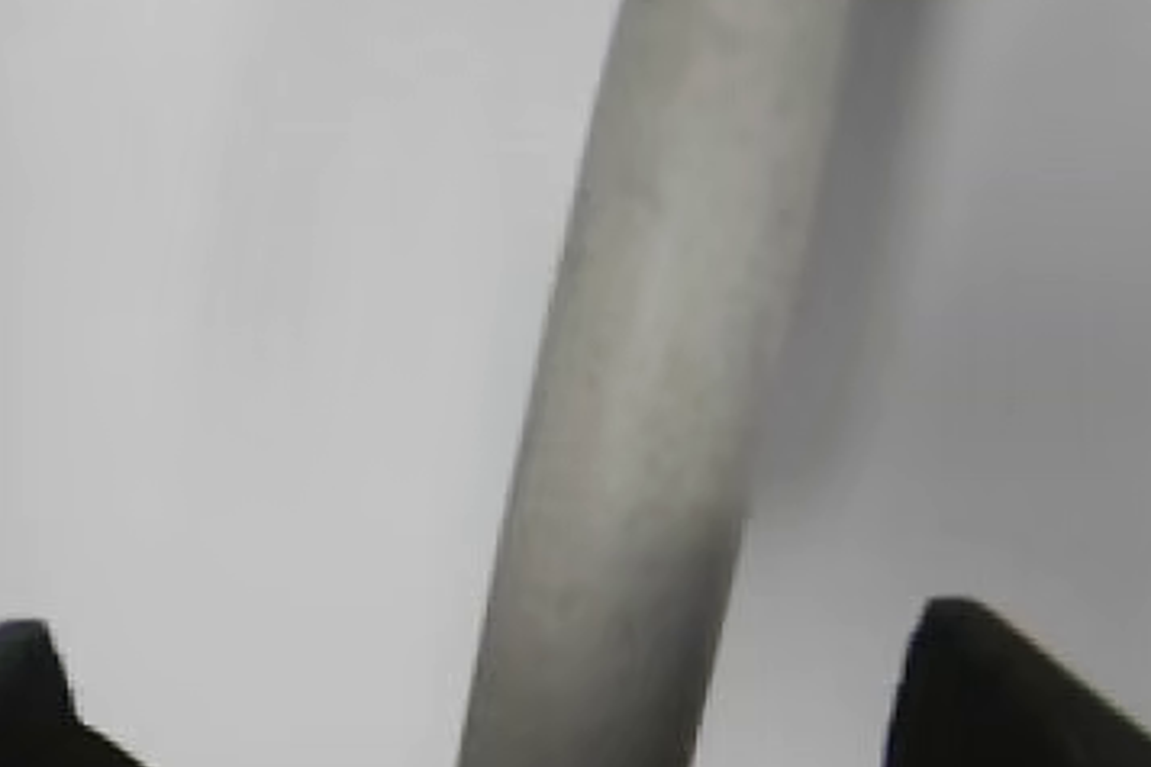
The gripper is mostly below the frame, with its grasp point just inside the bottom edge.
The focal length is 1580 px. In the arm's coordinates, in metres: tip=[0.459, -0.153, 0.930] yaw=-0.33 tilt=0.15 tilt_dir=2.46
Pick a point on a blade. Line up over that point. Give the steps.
Blade: pixel (643, 407)
Spot straight below the gripper: (489, 725)
Gap right in the picture ≈ 0.011 m
Gap up in the picture ≈ 0.027 m
Picture right, in the arm's axes = (cos(yaw), sin(yaw)) = (cos(-0.33), sin(-0.33)) = (0.946, -0.324)
Picture up, in the arm's axes = (-sin(yaw), cos(yaw)) = (0.324, 0.946)
Move = gap right · picture right + gap up · picture up = 0.011 · (0.946, -0.324) + 0.027 · (0.324, 0.946) = (0.019, 0.022) m
Goal = tip + move = (0.459, -0.153) + (0.019, 0.022) = (0.478, -0.131) m
Length of the move = √(0.019² + 0.022²) = 0.029 m
Lined up before moving (within 0.02 m)? 0.029 ≥ 0.02, so no
